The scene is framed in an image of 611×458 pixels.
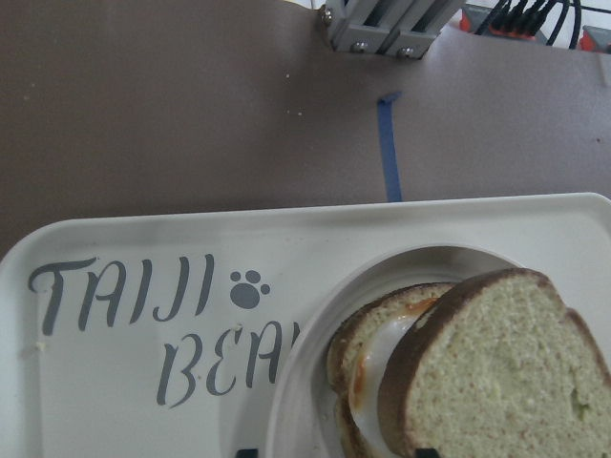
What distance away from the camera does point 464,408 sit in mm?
171

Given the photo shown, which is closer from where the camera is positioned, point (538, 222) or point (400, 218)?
point (400, 218)

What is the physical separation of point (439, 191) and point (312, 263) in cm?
10.0

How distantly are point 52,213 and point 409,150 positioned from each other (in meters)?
0.200

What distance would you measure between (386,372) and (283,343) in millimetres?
61

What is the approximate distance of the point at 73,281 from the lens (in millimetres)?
198

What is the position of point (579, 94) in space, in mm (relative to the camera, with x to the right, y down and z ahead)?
(214, -107, 345)

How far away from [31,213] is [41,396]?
80mm

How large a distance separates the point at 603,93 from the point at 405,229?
0.231m

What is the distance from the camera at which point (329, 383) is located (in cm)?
21.3

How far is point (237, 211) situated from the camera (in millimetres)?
226

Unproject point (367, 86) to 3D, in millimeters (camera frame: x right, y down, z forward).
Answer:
(38, -92, 280)

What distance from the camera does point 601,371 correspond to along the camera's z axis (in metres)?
0.201

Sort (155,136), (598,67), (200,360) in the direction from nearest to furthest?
(200,360)
(155,136)
(598,67)

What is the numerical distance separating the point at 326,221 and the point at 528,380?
12.1cm

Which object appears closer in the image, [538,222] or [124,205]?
[124,205]

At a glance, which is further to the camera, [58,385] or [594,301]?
[594,301]

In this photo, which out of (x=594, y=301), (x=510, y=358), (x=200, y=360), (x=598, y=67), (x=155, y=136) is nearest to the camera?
(x=510, y=358)

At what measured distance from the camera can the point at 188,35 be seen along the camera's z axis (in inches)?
9.78

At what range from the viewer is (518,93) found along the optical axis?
322mm

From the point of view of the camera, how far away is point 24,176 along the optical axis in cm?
20.4

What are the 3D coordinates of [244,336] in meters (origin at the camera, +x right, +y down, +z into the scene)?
(-0.030, 0.051, 0.217)

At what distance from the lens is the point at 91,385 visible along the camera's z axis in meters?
0.191
